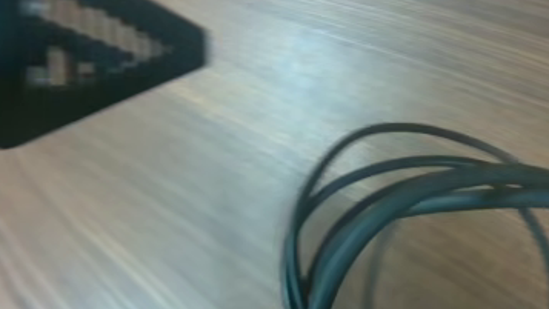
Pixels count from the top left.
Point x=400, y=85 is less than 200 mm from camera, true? no
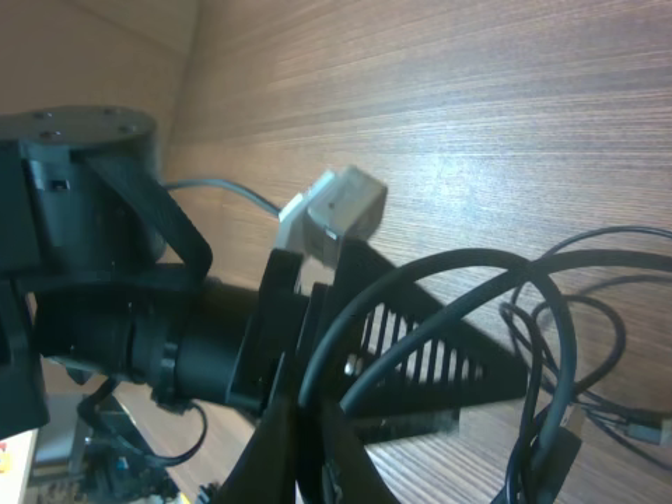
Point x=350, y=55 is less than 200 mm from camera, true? no
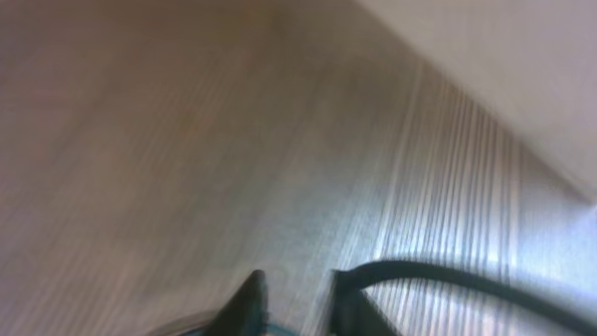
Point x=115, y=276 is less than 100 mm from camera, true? no
